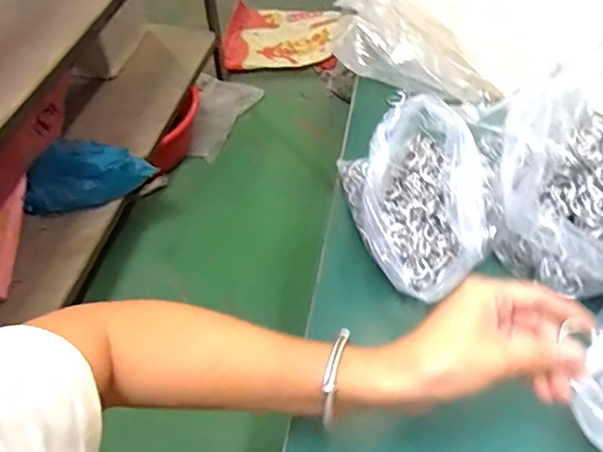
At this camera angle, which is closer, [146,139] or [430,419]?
[430,419]

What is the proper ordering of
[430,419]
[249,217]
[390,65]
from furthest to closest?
[249,217], [390,65], [430,419]

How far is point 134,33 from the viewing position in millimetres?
1633

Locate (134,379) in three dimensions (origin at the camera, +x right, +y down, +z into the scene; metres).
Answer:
(-0.106, 0.098, 0.354)

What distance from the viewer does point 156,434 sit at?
0.955 meters

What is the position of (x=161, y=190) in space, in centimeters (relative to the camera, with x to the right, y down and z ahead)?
(-39.7, -10.1, 156.7)

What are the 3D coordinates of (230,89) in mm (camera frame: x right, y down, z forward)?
(-231, -446, 1807)

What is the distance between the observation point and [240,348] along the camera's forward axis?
356 mm

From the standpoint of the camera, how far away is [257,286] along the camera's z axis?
1.461 m

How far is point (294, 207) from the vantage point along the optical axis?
1558 millimetres

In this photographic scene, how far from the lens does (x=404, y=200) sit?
0.518 metres

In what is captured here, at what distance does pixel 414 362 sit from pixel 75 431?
0.622 feet

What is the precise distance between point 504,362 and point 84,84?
1.400 meters

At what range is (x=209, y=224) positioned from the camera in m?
1.542

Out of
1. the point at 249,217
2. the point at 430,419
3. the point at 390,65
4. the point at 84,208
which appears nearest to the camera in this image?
the point at 430,419

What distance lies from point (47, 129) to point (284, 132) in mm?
668

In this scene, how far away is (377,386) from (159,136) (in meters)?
1.218

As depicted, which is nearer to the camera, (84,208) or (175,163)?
(84,208)

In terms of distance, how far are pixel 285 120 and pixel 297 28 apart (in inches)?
17.81

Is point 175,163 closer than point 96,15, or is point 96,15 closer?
point 96,15

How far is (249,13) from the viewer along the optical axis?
2.038 metres

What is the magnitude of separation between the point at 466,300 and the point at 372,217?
165mm

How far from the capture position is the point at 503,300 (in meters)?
0.338
